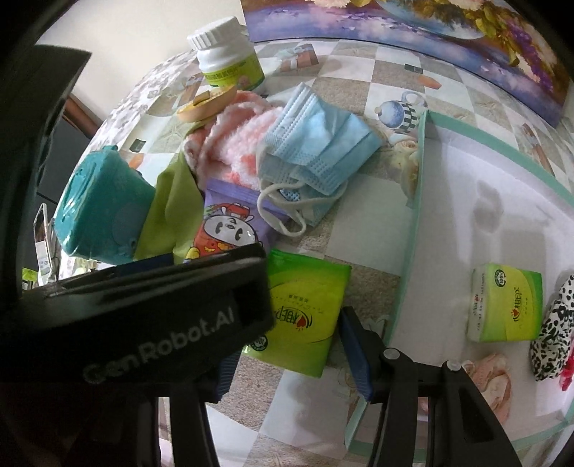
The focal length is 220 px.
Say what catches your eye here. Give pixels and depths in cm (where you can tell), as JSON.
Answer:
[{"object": "white tray", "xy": [413, 222]}, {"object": "flat green tissue pack", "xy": [304, 316], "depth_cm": 10.4}]

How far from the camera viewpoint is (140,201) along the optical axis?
13.4 cm

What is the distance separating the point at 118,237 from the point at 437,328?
22.4 centimetres

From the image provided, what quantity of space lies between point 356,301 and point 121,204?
17.0cm

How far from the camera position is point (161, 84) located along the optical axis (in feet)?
0.954

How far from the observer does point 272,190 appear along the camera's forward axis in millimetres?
124

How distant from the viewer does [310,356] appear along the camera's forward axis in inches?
3.93

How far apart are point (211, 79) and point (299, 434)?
30.9 cm

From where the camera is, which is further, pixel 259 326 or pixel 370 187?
pixel 370 187

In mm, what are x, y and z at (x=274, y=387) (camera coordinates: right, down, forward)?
(-10, 86, 122)

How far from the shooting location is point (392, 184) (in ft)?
0.455

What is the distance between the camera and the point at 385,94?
0.164 meters

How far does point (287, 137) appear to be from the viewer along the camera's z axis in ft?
0.416

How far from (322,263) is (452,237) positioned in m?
0.094

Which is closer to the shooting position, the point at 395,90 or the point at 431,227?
the point at 431,227

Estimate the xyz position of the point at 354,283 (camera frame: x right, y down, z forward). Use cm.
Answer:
(3.8, 1.9, 12.9)

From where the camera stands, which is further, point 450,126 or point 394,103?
point 394,103

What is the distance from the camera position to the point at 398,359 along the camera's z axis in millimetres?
68
